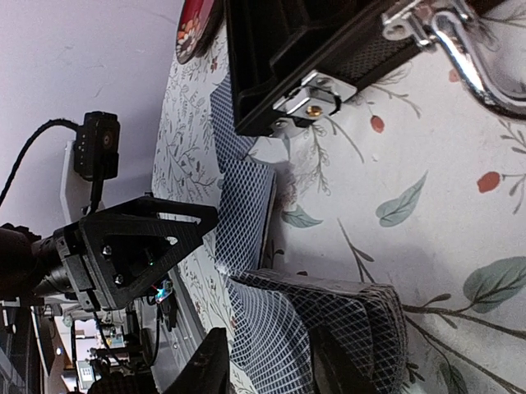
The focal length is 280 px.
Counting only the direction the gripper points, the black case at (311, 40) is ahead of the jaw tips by 3.3 centimeters.
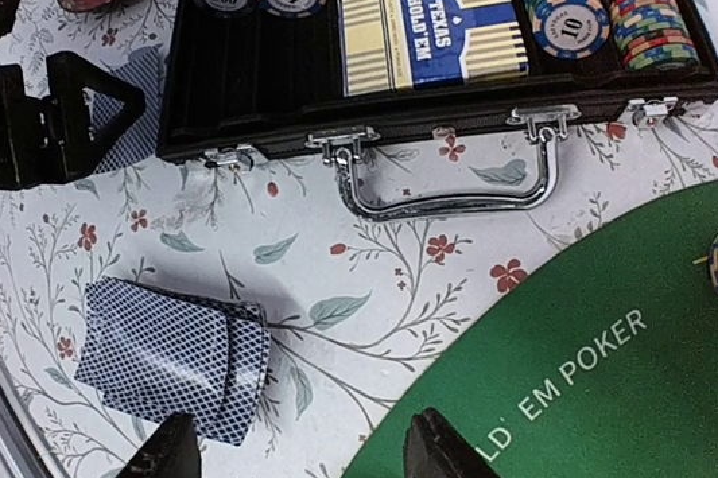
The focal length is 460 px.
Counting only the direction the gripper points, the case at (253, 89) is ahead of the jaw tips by 18.0 centimeters.
